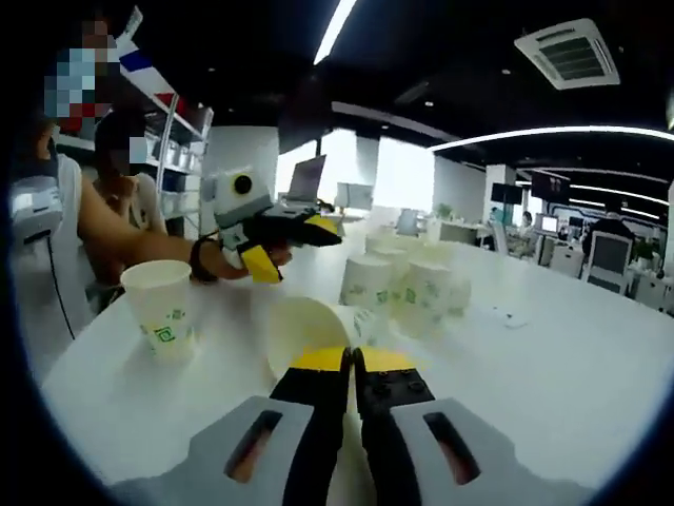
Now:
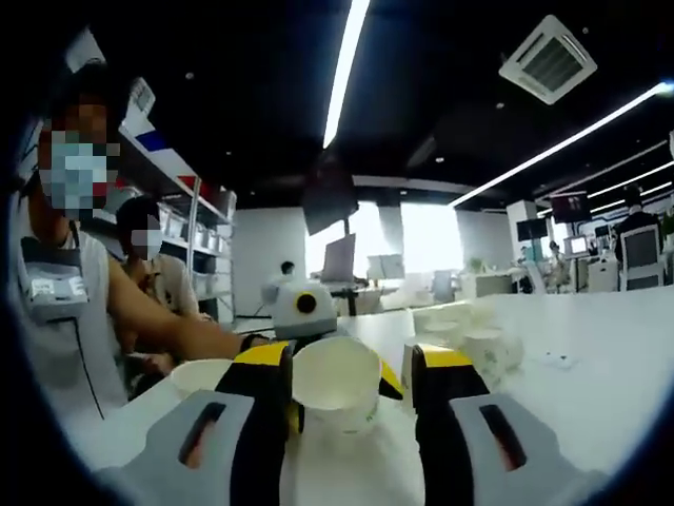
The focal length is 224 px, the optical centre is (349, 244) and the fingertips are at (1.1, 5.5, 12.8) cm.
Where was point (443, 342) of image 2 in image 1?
[386, 263]
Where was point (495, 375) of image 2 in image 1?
[435, 311]
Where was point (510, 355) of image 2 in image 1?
[454, 297]
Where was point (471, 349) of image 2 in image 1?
[413, 278]
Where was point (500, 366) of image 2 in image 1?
[442, 303]
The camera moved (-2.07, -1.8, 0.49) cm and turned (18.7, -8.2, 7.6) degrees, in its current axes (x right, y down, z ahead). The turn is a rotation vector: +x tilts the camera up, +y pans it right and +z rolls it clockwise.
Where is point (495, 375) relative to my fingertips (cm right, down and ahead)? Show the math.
Same point in image 1: (435, 311)
Lens distortion: too large to triangulate
Depth ~ 17.5 cm
Right of the camera ~ 16.0 cm
Down from the camera ~ 14.4 cm
Offset = (right, down, depth) - fingertips = (16.0, 14.4, 17.5) - (1.1, 5.5, 12.8) = (14.9, 8.9, 4.7) cm
Between the fingers? no
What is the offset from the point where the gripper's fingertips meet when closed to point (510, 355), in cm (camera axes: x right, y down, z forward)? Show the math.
Same point in image 1: (454, 297)
Lens distortion: too large to triangulate
Depth ~ 21.1 cm
Right of the camera ~ 21.1 cm
Down from the camera ~ 14.7 cm
Offset = (right, down, depth) - fingertips = (21.1, 14.7, 21.1) - (1.1, 5.5, 12.8) = (20.0, 9.2, 8.3) cm
Between the fingers? no
